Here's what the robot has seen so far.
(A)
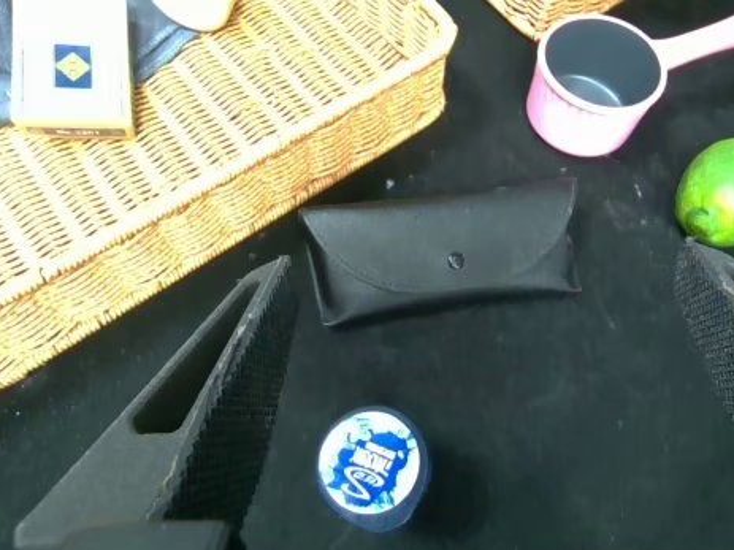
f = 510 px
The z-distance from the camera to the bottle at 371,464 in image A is 20.9 centimetres.
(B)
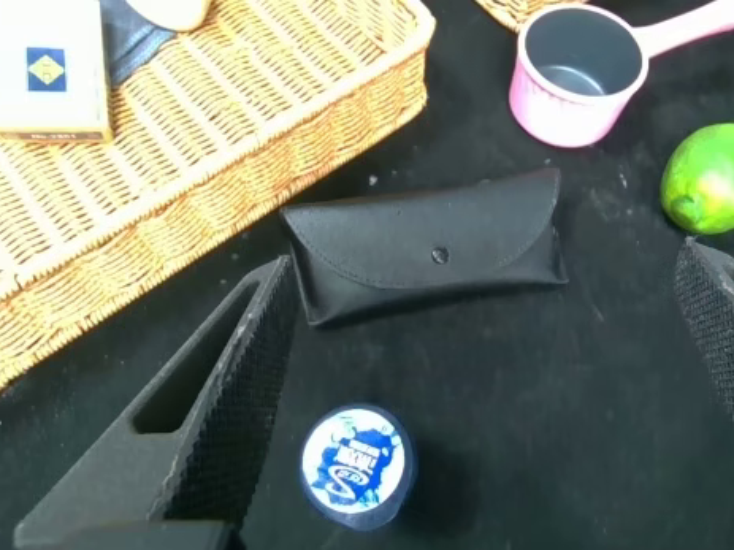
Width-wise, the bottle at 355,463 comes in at 4.6 centimetres.
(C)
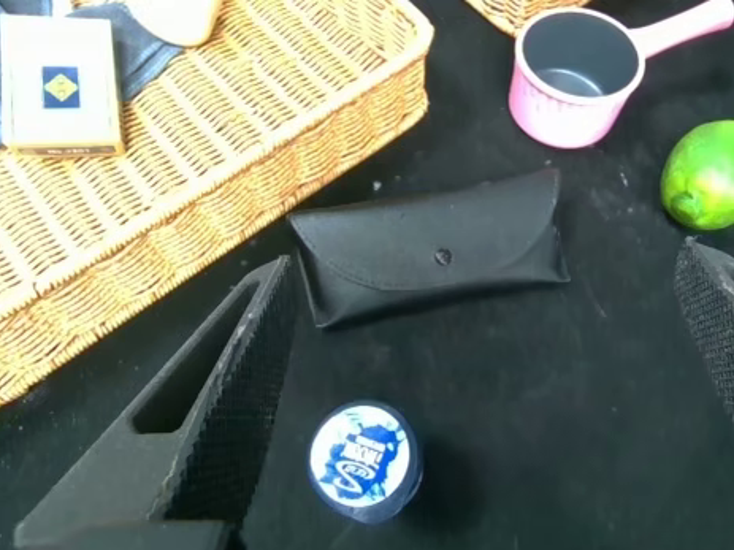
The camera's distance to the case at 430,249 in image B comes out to 30.0 centimetres.
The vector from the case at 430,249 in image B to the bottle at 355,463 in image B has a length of 13.5 centimetres.
